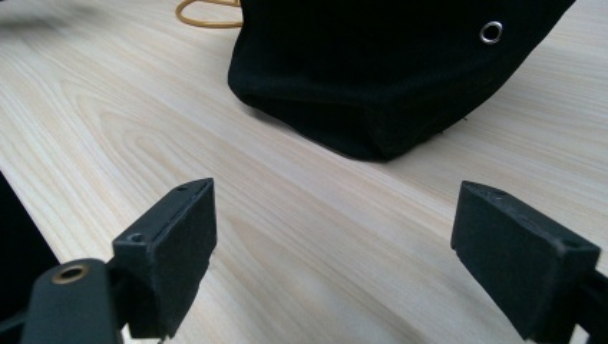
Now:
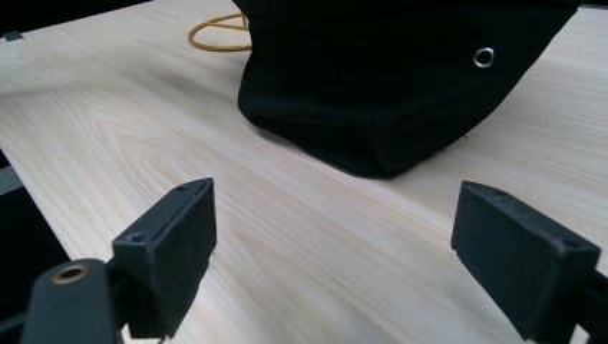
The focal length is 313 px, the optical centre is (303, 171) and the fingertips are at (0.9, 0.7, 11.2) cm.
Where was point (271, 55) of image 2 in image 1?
[263, 30]
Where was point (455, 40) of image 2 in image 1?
[461, 14]
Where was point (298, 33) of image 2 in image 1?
[293, 4]
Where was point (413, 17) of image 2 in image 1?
out of view
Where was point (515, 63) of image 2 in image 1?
[523, 40]
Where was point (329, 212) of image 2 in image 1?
[322, 195]
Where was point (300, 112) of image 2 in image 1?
[293, 90]
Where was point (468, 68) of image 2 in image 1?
[474, 43]
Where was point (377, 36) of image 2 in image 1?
[378, 8]
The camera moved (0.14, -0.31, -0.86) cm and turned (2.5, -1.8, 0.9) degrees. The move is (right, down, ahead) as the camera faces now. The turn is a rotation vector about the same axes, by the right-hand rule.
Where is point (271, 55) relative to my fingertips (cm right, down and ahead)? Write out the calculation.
Same point in image 1: (263, 30)
Lens distortion: small
With the camera's turn undone = (263, 30) rotated by (-2.5, 1.8, -0.9) degrees = (272, 47)
Disparity in y = 47 - 55 = -8 px, too small to triangulate
Depth ≈ 18.9 cm
Right of the camera = (x - centre x) * depth / focal length = (271 - 303) * 18.9 / 313 = -1.9 cm
Down from the camera = (y - centre y) * depth / focal length = (55 - 171) * 18.9 / 313 = -7.0 cm
From the fingertips = (right, down, depth) - fingertips = (-1.9, -7.0, 18.9) - (0.9, 0.7, 11.2) = (-2.8, -7.7, 7.7) cm
Between the fingers? no
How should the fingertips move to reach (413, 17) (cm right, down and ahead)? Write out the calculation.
Same point in image 1: out of view, so can't triangulate
Depth ≈ 13.9 cm
Right of the camera = (x - centre x) * depth / focal length = (413 - 303) * 13.9 / 313 = 4.9 cm
Down from the camera = (y - centre y) * depth / focal length = (17 - 171) * 13.9 / 313 = -6.8 cm
From the fingertips = (right, down, depth) - fingertips = (4.9, -6.8, 13.9) - (0.9, 0.7, 11.2) = (4.0, -7.5, 2.7) cm
Between the fingers? no
